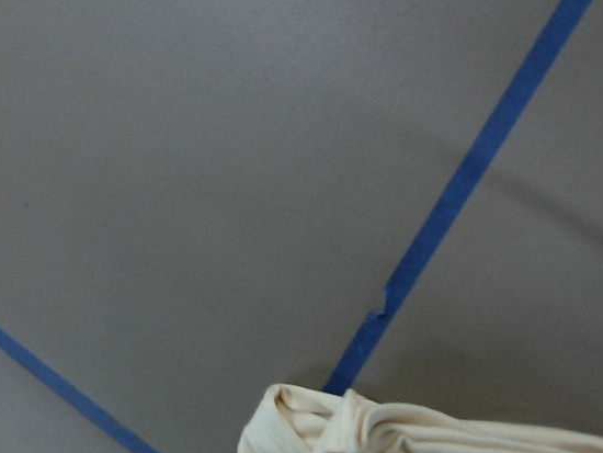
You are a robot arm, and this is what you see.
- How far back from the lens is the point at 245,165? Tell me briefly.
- Roughly 23.4 cm.
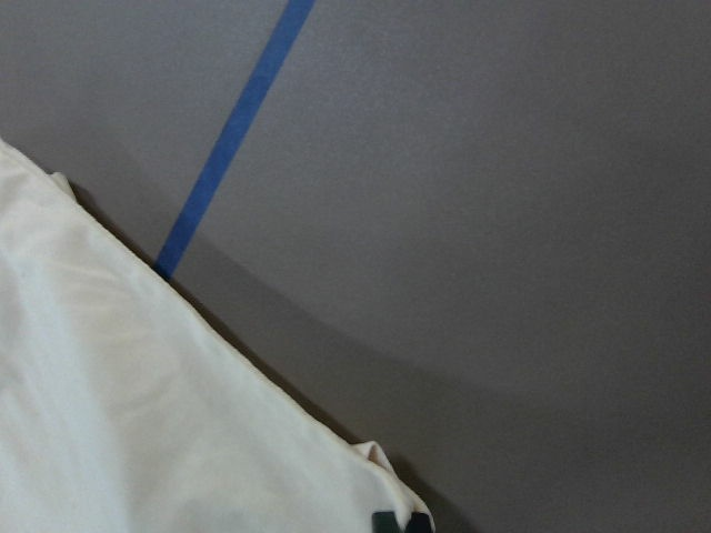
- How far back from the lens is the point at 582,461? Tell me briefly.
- Roughly 16.0 cm.
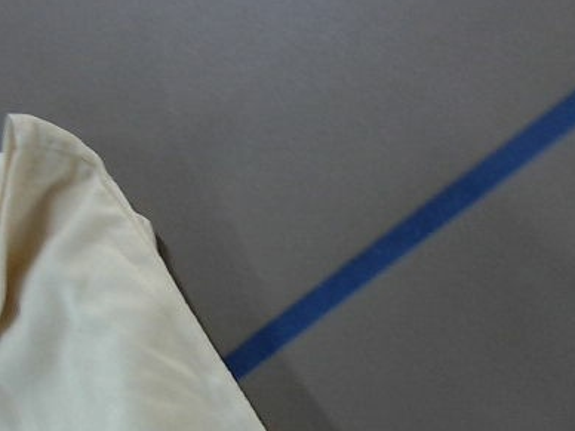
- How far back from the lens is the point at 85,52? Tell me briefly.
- Roughly 26.4 cm.
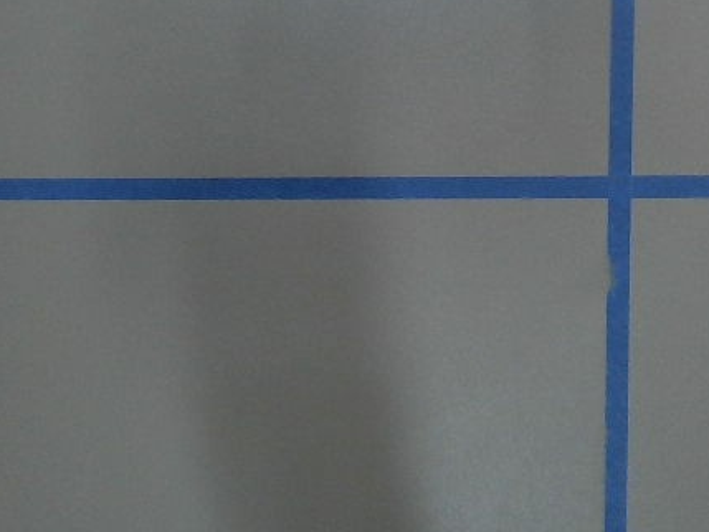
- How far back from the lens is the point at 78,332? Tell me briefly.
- Roughly 36.2 cm.
